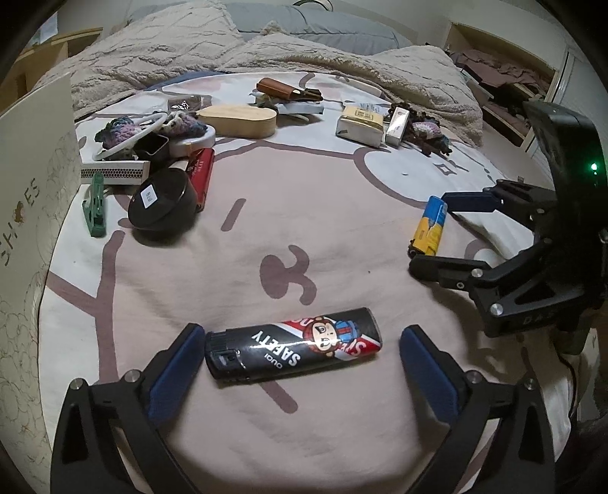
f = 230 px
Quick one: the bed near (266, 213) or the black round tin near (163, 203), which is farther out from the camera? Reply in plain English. The bed, it's more distant.
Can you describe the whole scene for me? Small household items are spread over a bed with a pale patterned cover, and a rumpled quilted blanket lies at the back. A black lighter-shaped item with a cartoon face sits between the jaws of the near gripper. Another black gripper on the right is beside a yellow and blue item.
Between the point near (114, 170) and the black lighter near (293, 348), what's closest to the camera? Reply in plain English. It's the black lighter.
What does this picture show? It shows robot grippers reaching over a bed scattered with small everyday objects.
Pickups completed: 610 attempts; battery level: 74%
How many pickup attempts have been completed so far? So far, 610 attempts have been completed.
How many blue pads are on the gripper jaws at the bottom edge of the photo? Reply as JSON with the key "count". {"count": 2}
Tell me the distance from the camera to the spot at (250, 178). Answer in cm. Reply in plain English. Maybe 17.2 cm.
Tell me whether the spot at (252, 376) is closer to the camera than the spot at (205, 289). yes
